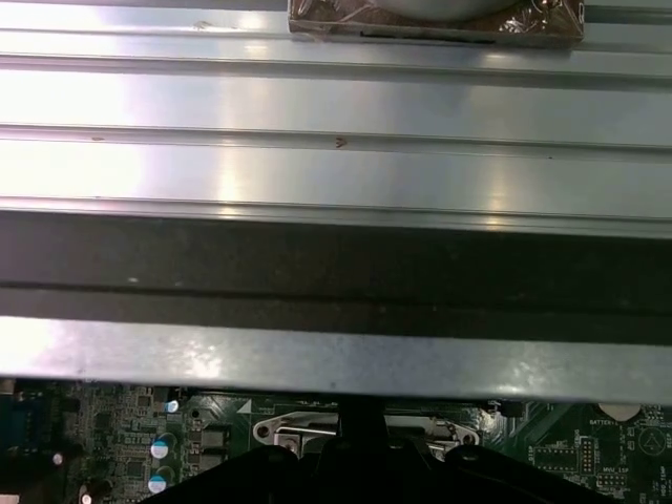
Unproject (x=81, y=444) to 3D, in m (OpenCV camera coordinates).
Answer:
(-0.116, 0.087, 0.190)

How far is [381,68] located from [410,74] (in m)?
0.016

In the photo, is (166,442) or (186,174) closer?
(166,442)

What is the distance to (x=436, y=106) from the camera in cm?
22.9

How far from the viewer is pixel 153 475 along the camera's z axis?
0.616 feet

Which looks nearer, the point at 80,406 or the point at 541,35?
the point at 80,406

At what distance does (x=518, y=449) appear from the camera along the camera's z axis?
18.9 centimetres

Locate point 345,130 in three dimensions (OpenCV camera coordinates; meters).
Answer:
(0.007, -0.069, 0.229)

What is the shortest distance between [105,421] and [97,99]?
0.560 feet

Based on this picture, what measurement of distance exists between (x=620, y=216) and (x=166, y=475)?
26.6cm

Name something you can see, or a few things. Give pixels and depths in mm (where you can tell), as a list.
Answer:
- board [106, 420]: 191 mm
- case wall [336, 357]

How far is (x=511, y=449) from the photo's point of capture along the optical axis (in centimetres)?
18.9

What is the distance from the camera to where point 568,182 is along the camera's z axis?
0.229 m

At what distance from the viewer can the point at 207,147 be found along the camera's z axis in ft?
0.756

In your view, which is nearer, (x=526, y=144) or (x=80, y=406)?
(x=80, y=406)

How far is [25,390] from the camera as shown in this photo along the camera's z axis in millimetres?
189

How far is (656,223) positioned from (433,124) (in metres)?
0.135

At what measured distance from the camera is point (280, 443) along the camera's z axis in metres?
0.185
